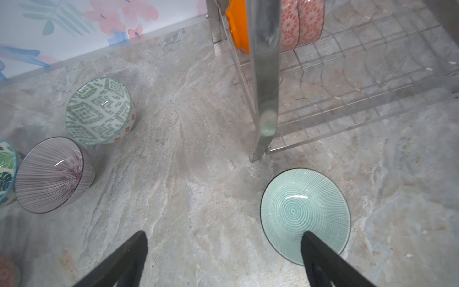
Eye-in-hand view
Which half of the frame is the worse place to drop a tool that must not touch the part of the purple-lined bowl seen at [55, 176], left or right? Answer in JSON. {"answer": "left"}
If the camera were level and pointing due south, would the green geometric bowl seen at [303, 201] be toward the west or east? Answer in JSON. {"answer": "west"}
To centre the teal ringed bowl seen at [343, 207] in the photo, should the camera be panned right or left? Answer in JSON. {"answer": "right"}
